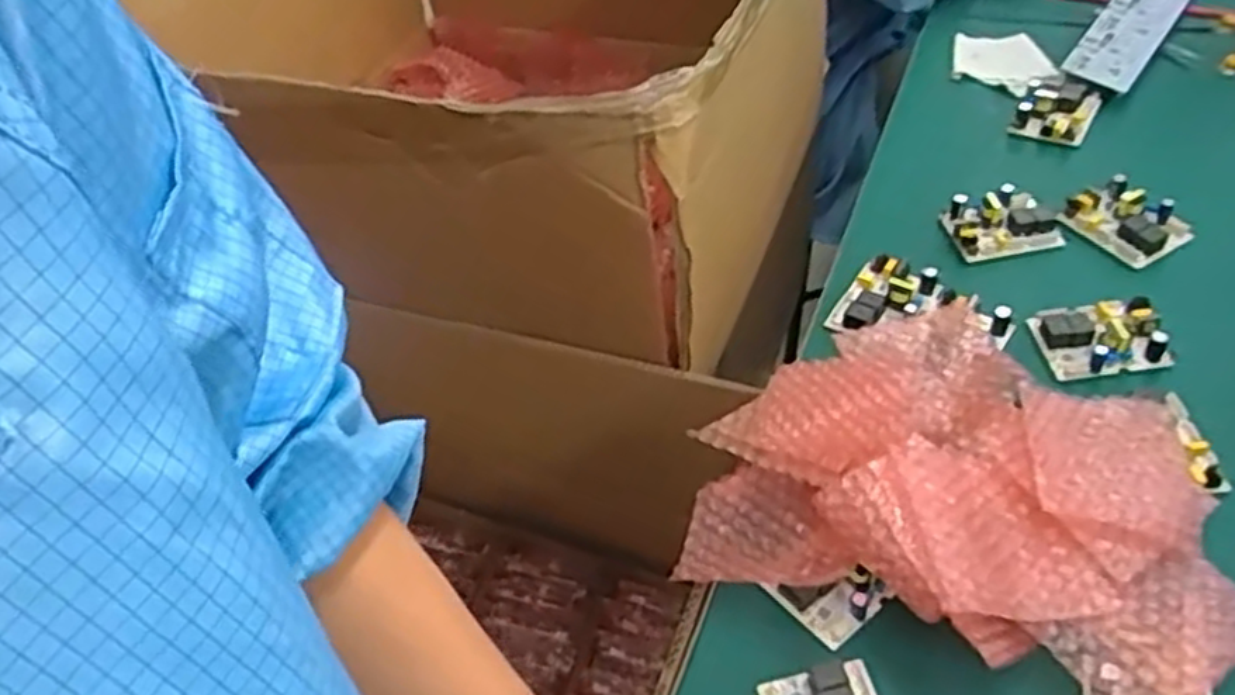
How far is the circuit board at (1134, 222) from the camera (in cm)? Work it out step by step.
Opposite edges: (1079, 190), (1175, 250)
True span ≈ 9.1 cm
Span in pixels = sqrt((1175 - 1079)^2 + (250 - 190)^2) = 113 px
Focal length ≈ 950 px
Depth = focal length * true span / span in pixels = 950 * 9.1 / 113 = 76.5 cm
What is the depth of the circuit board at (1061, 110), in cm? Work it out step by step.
Opposite edges: (1018, 100), (1091, 126)
True span ≈ 7.1 cm
Span in pixels = sqrt((1091 - 1018)^2 + (126 - 100)^2) = 77 px
Depth = focal length * true span / span in pixels = 950 * 7.1 / 77 = 87.6 cm
